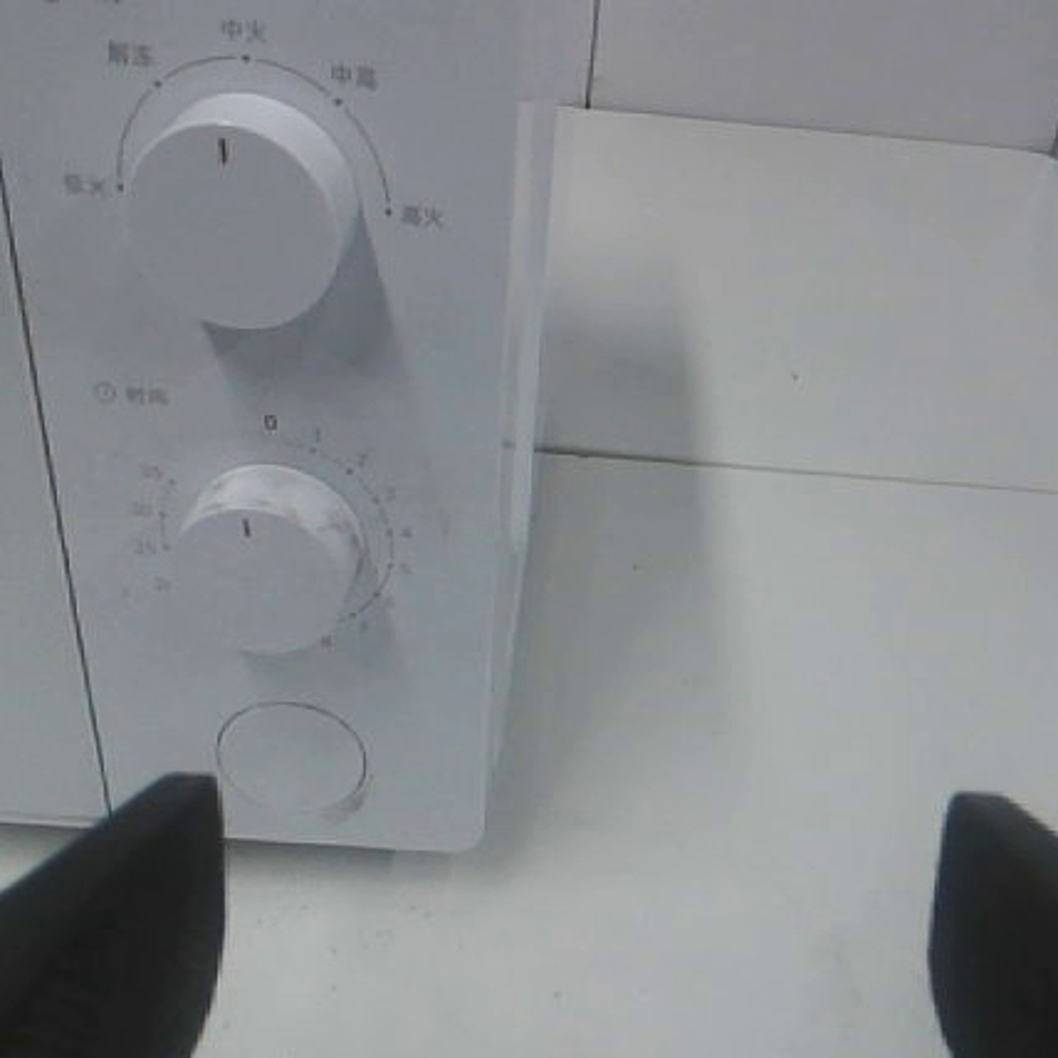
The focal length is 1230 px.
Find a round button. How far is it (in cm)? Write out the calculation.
Position in the image: (292, 762)
Edge pixels: (218, 757), (364, 757)
Size in pixels = 364 − 218 = 146 px
Actual size ≈ 3.5 cm
Distance from the camera = focal length × actual size ÷ size in pixels = 1230 × 3.5 ÷ 146 = 29.5 cm
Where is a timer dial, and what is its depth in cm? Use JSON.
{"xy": [260, 550], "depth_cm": 24.8}
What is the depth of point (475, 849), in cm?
33.8
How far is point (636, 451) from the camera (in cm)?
53.7
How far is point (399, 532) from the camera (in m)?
0.26
